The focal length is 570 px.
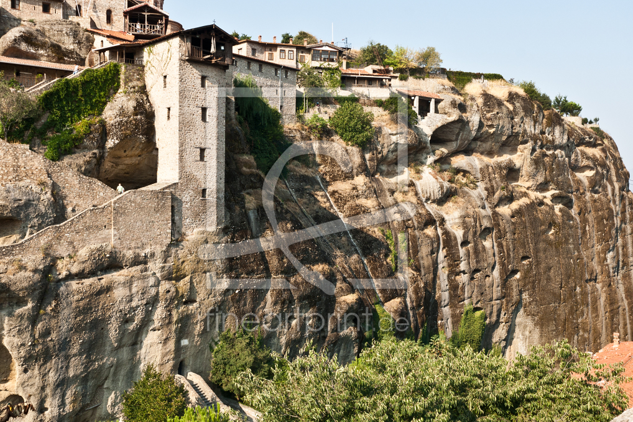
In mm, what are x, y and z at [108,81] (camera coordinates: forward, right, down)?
(30986, -11464, -7163)

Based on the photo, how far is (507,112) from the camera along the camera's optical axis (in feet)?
186

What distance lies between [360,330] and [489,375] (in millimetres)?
16383

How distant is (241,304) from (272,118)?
17393 millimetres

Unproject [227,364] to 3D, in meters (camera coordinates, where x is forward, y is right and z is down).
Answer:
(28.30, -4.45, 7.71)

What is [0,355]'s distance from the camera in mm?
23385

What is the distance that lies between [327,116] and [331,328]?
2034 cm

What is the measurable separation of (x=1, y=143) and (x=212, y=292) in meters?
12.0

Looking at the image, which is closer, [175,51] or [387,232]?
[175,51]

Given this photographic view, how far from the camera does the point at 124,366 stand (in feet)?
85.7

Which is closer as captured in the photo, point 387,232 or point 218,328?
point 218,328

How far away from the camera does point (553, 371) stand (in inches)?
769

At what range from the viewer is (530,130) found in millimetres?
58694

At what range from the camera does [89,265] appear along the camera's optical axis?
25.2m

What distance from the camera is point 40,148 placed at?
28.4 meters

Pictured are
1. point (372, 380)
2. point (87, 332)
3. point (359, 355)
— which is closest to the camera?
point (372, 380)

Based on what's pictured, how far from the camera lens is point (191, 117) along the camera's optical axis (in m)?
29.0

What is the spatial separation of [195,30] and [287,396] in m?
19.5

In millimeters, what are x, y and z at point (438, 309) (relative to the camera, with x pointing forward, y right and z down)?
(46578, 10018, 8059)

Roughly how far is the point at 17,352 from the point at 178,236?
28.8ft

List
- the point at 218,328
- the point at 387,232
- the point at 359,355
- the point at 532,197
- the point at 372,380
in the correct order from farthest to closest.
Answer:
the point at 532,197 → the point at 387,232 → the point at 359,355 → the point at 218,328 → the point at 372,380

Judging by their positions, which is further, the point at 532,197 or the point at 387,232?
the point at 532,197

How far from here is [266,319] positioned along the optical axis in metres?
30.8
